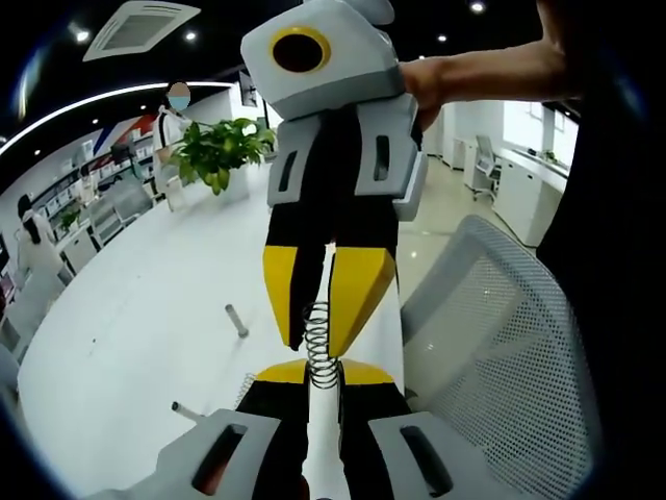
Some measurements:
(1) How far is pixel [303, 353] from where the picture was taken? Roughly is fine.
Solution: I'd estimate 26 centimeters.
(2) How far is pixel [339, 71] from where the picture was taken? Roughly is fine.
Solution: I'd estimate 8 centimeters.
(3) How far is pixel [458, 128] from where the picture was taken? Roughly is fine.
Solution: I'd estimate 327 centimeters.
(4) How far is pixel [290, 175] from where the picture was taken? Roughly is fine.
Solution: I'd estimate 11 centimeters.
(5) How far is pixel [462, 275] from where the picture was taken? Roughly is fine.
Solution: I'd estimate 22 centimeters.
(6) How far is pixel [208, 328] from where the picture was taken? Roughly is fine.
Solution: I'd estimate 29 centimeters.
